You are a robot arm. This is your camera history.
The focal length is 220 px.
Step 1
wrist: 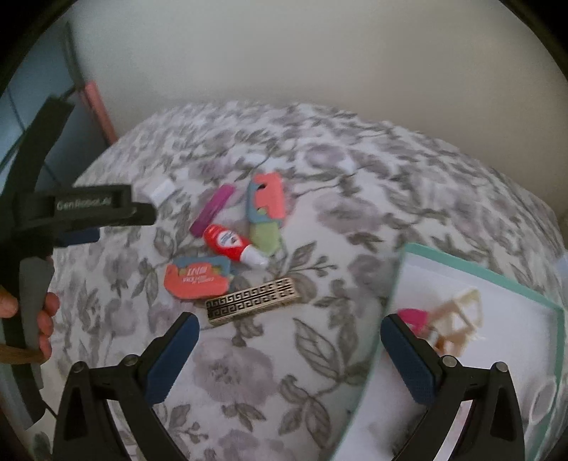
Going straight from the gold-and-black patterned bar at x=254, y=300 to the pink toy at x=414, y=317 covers 12.5 cm.
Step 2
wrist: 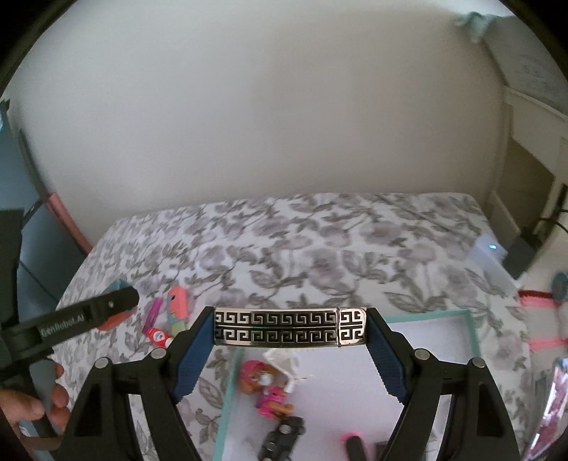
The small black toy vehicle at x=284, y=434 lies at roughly 15.7 cm from the camera.
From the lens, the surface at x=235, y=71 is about 33.6 cm away.
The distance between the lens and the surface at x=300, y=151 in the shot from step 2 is 44.6 cm.
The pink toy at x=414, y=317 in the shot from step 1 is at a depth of 12.9 cm.
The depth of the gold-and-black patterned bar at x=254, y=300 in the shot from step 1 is 17.5 cm.
